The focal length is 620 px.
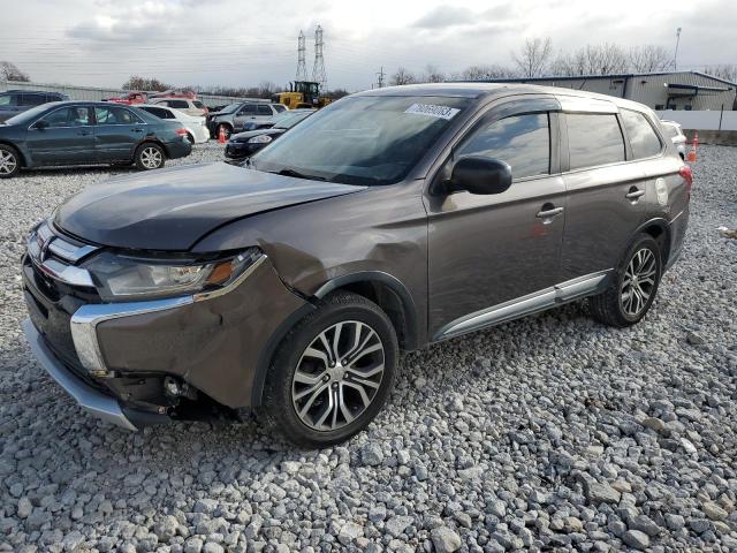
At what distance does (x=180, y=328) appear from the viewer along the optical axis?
8.25 ft

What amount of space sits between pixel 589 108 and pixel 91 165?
1155cm

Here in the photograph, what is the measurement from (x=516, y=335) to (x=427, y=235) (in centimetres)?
174

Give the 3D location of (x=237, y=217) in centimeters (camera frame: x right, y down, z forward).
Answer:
(-57, -26, 268)

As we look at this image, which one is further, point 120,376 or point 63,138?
point 63,138

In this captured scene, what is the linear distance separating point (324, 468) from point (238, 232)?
1.21 m

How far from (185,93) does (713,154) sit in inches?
1098

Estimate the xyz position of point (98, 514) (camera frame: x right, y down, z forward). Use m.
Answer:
(-1.13, 1.00, 2.60)

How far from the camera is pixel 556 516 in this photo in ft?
8.78

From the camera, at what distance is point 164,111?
59.5 ft

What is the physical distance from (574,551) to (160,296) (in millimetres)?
1964

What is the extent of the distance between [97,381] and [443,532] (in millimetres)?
1595

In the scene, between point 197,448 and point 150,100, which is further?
point 150,100

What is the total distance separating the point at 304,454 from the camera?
3.06 metres

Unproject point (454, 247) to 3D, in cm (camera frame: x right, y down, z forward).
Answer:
(46, -16, 333)

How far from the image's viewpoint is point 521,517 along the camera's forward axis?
2664 millimetres

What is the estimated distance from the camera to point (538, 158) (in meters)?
3.83

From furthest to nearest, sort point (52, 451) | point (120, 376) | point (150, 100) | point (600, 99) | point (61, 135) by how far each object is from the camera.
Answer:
1. point (150, 100)
2. point (61, 135)
3. point (600, 99)
4. point (52, 451)
5. point (120, 376)

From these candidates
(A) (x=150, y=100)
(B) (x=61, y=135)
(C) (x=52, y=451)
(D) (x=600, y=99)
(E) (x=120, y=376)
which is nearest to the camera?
(E) (x=120, y=376)

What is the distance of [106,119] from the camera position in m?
12.8

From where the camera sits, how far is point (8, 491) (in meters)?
2.73

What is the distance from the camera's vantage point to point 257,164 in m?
3.88

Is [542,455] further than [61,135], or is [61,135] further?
[61,135]
